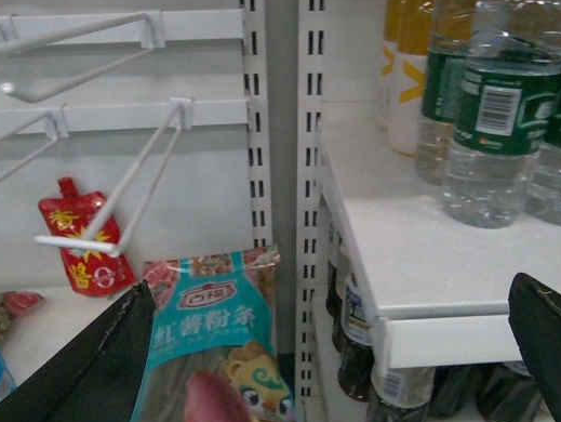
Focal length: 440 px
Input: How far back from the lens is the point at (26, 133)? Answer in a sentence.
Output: The image puts the point at (26, 133) at a depth of 20.7 inches.
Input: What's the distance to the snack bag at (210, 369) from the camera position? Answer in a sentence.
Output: The distance from the camera to the snack bag at (210, 369) is 17.9 inches.
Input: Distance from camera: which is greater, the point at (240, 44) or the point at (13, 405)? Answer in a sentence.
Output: When the point at (240, 44) and the point at (13, 405) are compared by camera distance, the farther is the point at (240, 44).
